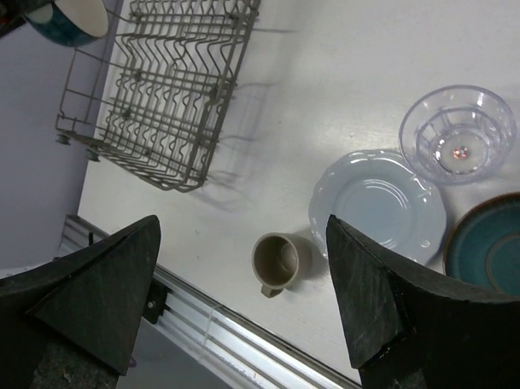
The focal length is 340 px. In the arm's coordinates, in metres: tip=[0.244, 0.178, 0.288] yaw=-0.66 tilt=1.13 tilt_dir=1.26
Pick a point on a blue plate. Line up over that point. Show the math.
Blue plate: at (482, 252)
Where the gripper would land: (399, 227)
Error right in the picture ≈ 0.074 m
Error up in the picture ≈ -0.024 m
Picture right, in the arm's axes = (cos(yaw), sin(yaw)) = (cos(-0.66), sin(-0.66)) = (0.790, -0.613)
Picture up, in the arm's axes = (-sin(yaw), cos(yaw)) = (0.613, 0.790)
Move = error right × picture right + error up × picture up = 0.074 × (0.790, -0.613) + (-0.024) × (0.613, 0.790) = (0.044, -0.064) m
New position = tip + move = (0.244, 0.178) + (0.044, -0.064) = (0.288, 0.114) m
Distance to move = √(0.044² + (-0.064)²) = 0.078 m
Lined up before moving (within 0.02 m)? 0.078 ≥ 0.02, so no
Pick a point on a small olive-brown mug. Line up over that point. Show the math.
Small olive-brown mug: at (282, 256)
Where the gripper would land: (399, 227)
Error right in the picture ≈ -0.151 m
Error up in the picture ≈ -0.037 m
Picture right, in the arm's axes = (cos(yaw), sin(yaw)) = (cos(-0.66), sin(-0.66)) = (0.790, -0.613)
Picture up, in the arm's axes = (-sin(yaw), cos(yaw)) = (0.613, 0.790)
Move = error right × picture right + error up × picture up = -0.151 × (0.790, -0.613) + (-0.037) × (0.613, 0.790) = (-0.142, 0.063) m
New position = tip + move = (0.244, 0.178) + (-0.142, 0.063) = (0.102, 0.241) m
Distance to move = √((-0.142)² + 0.063²) = 0.155 m
Lined up before moving (within 0.02 m)? 0.155 ≥ 0.02, so no
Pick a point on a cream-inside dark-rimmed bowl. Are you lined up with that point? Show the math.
Cream-inside dark-rimmed bowl: at (73, 21)
Where the gripper would land: (399, 227)
Error right in the picture ≈ -0.283 m
Error up in the picture ≈ 0.235 m
Picture right, in the arm's axes = (cos(yaw), sin(yaw)) = (cos(-0.66), sin(-0.66)) = (0.790, -0.613)
Picture up, in the arm's axes = (-sin(yaw), cos(yaw)) = (0.613, 0.790)
Move = error right × picture right + error up × picture up = -0.283 × (0.790, -0.613) + 0.235 × (0.613, 0.790) = (-0.080, 0.359) m
New position = tip + move = (0.244, 0.178) + (-0.080, 0.359) = (0.164, 0.537) m
Distance to move = √((-0.080)² + 0.359²) = 0.368 m
Lined up (within 0.02 m)? 0.368 ≥ 0.02, so no
